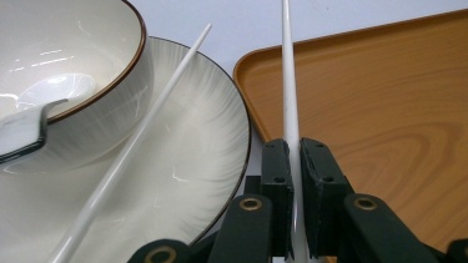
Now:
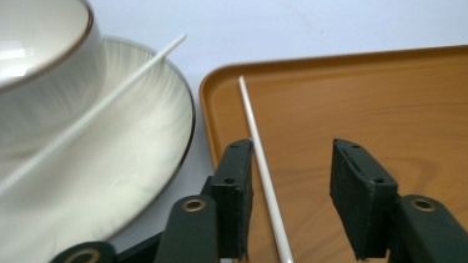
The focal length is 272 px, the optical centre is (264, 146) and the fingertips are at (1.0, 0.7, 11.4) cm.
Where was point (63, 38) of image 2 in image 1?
[111, 48]
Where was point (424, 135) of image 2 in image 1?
[444, 100]
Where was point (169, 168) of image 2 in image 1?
[231, 158]
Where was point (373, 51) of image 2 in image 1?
[384, 24]
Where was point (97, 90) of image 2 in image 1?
[150, 89]
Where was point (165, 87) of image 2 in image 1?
[202, 78]
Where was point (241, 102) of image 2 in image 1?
[274, 86]
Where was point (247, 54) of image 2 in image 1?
[266, 36]
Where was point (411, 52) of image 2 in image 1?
[417, 22]
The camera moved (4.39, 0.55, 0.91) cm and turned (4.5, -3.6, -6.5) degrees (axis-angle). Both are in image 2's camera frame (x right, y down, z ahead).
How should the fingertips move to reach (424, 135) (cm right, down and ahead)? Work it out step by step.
Same point in image 1: (444, 100)
Lens distortion: small
Corrected for the turn = (444, 100) rotated by (-4.5, 3.6, 6.5) degrees = (471, 142)
Parallax in x = 471 - 424 = 47 px
Pixels from centre = 471 - 264 = 207 px
Depth = (focal length · move right - pixels from centre · move ahead) / parallax = (272 · 4.39 - 207 · 0.91) / 47 = (1194.08 - 188.37) / 47 = 1005.71 / 47 = 21.4 cm
Right of the camera ≈ 12.8 cm
Down from the camera ≈ -0.9 cm
From the fingertips = (right, down, depth) - fingertips = (12.8, -0.9, 21.4) - (1.0, 0.7, 11.4) = (11.8, -1.6, 10.0) cm
Between the fingers? no
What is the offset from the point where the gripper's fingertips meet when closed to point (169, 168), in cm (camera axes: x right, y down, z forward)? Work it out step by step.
Same point in image 1: (231, 158)
Lens distortion: small
Corrected for the turn = (231, 158) rotated by (-4.5, 3.6, 6.5) degrees = (246, 176)
Parallax in x = 246 - 169 = 77 px
Pixels from centre = 246 - 264 = -18 px
Depth = (focal length · move right - pixels from centre · move ahead) / parallax = (272 · 4.39 - (-18) · 0.91) / 77 = (1194.08 - (-16.38)) / 77 = 1210.46 / 77 = 15.7 cm
Right of the camera = (x - centre x) · depth / focal length = (169 - 264) · 15.7 / 272 = -5.5 cm
Down from the camera = (y - centre y) · depth / focal length = (168 - 146) · 15.7 / 272 = 1.3 cm
From the fingertips = (right, down, depth) - fingertips = (-5.5, 1.3, 15.7) - (1.0, 0.7, 11.4) = (-6.5, 0.6, 4.3) cm
Between the fingers? no
